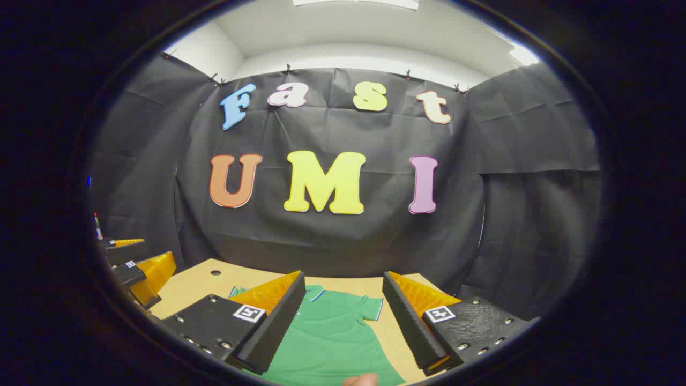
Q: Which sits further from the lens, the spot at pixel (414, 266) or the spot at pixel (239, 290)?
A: spot at pixel (414, 266)
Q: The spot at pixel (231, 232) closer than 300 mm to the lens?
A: no
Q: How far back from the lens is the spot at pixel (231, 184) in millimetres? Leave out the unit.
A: 723
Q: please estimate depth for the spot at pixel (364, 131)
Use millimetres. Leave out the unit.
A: 821
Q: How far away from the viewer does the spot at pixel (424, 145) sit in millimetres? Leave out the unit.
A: 814
